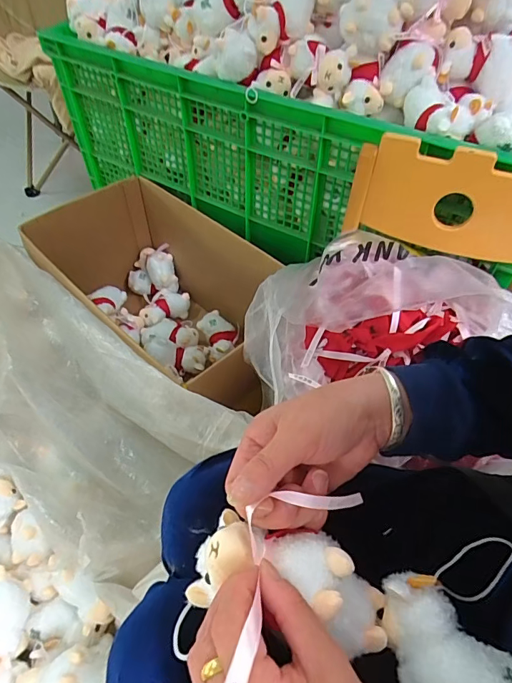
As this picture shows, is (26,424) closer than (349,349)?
No

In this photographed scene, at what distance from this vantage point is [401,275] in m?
0.609

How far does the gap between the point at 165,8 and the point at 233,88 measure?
0.223 metres

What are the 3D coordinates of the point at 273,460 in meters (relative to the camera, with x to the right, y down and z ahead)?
(0.011, 0.074, 0.270)

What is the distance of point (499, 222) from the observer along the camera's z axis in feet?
1.875

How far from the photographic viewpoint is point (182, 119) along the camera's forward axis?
798mm

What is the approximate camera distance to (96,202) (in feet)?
3.049

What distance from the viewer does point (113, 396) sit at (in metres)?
0.731

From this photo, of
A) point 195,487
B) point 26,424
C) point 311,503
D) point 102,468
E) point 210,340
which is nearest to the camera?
point 311,503

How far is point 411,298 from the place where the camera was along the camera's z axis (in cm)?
62.2

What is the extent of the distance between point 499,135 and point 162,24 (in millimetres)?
603

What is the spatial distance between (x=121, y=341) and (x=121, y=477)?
0.211 m

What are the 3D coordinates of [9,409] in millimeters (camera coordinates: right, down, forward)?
(-401, 110, 704)

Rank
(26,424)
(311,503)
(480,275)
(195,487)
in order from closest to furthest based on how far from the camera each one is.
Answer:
1. (311,503)
2. (195,487)
3. (480,275)
4. (26,424)

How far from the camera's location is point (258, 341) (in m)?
0.639

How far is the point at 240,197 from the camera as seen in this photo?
33.44 inches

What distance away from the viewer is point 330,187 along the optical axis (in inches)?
28.59

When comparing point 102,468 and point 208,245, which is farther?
point 208,245

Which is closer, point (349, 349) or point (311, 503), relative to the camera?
point (311, 503)

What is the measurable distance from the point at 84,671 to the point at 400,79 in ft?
2.978

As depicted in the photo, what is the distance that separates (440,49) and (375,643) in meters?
0.721

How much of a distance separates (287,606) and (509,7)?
2.603ft

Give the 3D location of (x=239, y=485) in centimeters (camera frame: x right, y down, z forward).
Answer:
(-1.1, 9.1, 27.3)
